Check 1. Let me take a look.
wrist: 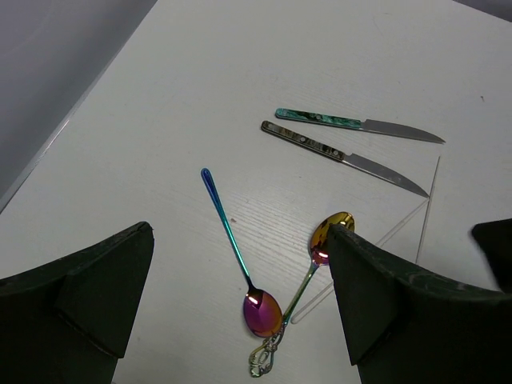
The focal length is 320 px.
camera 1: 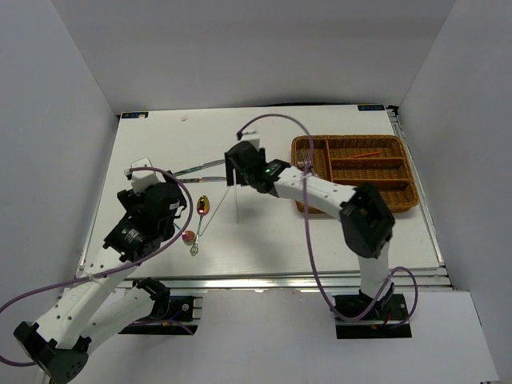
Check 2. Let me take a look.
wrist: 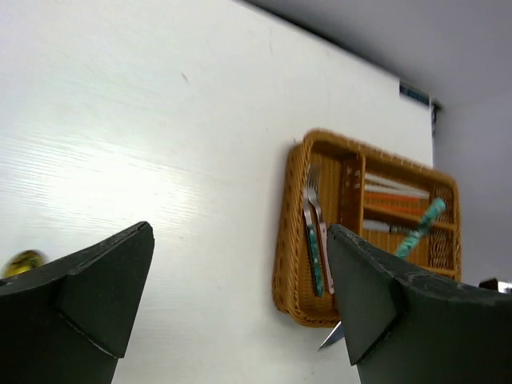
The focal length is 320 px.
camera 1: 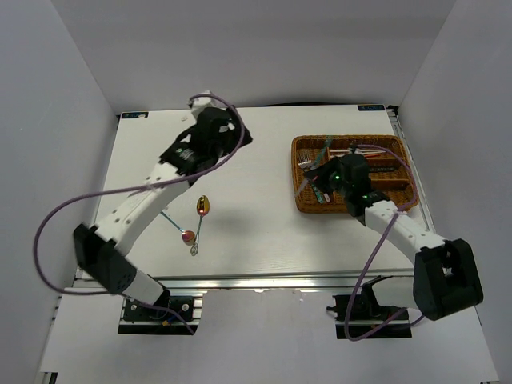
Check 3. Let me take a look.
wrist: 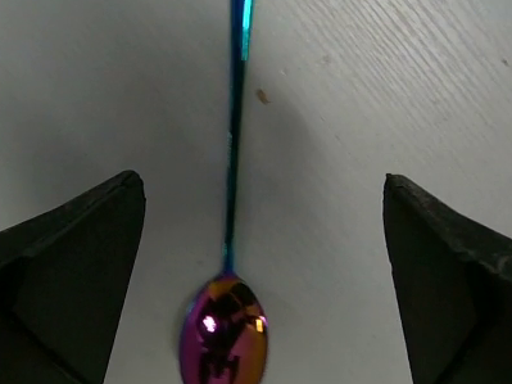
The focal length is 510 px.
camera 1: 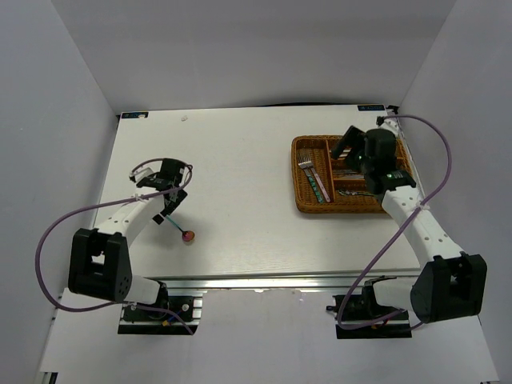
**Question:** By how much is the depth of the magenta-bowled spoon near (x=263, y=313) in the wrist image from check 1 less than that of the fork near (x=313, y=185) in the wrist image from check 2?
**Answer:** 19.7cm.

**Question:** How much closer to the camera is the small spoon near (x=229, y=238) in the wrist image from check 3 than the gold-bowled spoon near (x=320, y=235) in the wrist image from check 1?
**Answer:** 13.8cm.

